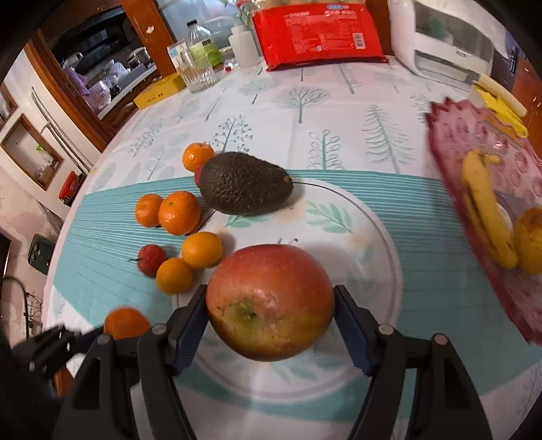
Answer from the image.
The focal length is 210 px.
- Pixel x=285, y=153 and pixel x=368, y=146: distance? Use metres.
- 0.099 metres
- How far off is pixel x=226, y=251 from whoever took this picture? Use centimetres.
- 18.8 centimetres
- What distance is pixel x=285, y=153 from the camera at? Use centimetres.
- 22.7 centimetres
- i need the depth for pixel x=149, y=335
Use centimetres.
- 6.7 centimetres
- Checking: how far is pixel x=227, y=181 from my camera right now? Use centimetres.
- 16.1 centimetres
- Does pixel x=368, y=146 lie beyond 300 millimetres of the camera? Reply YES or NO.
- NO
